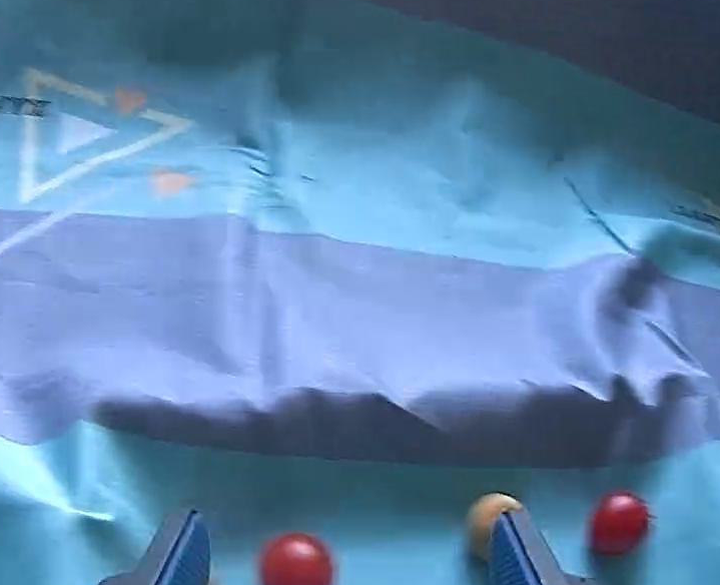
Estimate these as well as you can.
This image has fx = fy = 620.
Which is closest to the camera between pixel (x=467, y=215) and the small red tomato at (x=295, y=569)?
small red tomato at (x=295, y=569)
What's the range from the camera to pixel (x=317, y=578) in cm? Just the number.
19.3
Compute the depth of the striped teal-and-purple cloth at (x=255, y=273) in camera coordinates. Use cm. Just the number.
31.3
So how far away from us is pixel (x=191, y=534) in this picture in cm? Just the number.
10.4
